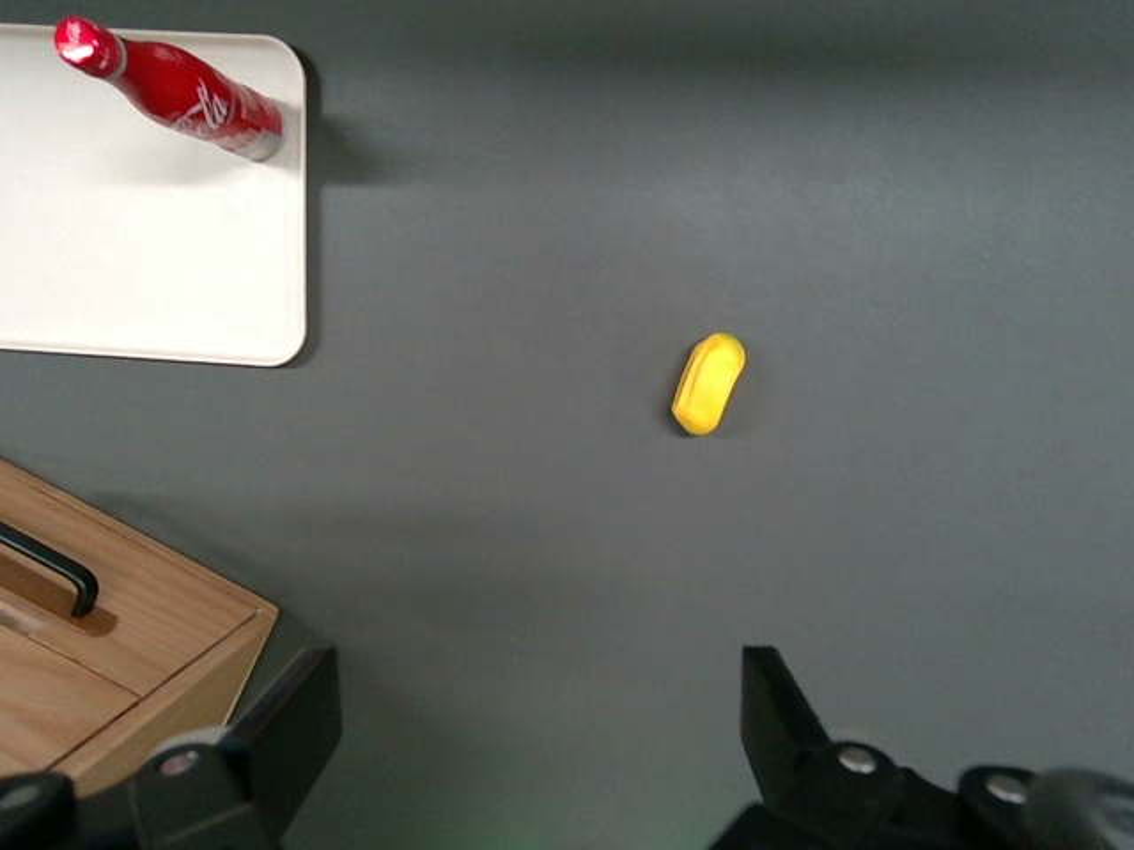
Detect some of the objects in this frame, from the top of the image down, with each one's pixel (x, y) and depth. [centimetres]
- red bottle: [170, 85]; 43.5 cm
- white tray: [123, 234]; 57.9 cm
- yellow toy: [709, 376]; 52.8 cm
- wooden box: [167, 645]; 51.6 cm

